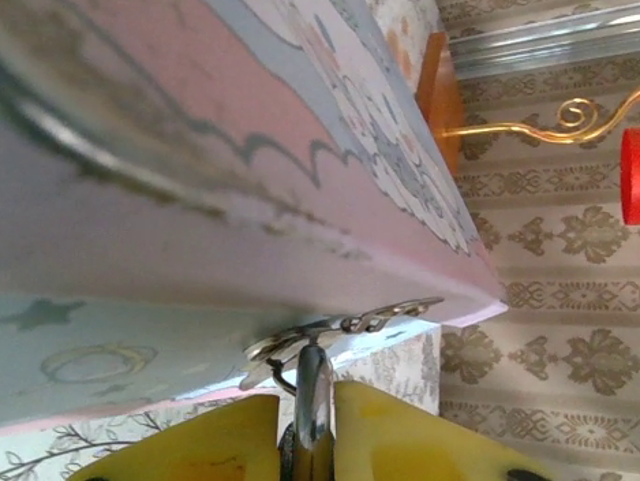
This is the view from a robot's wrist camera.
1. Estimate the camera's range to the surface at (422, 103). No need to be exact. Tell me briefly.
Around 21 inches.
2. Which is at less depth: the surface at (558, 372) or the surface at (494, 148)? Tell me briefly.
The nearer one is the surface at (558, 372).
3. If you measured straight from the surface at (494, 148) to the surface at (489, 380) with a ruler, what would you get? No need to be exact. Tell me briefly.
Estimated: 11 inches.
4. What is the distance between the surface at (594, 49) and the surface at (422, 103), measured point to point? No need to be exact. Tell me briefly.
I'd say 12 inches.
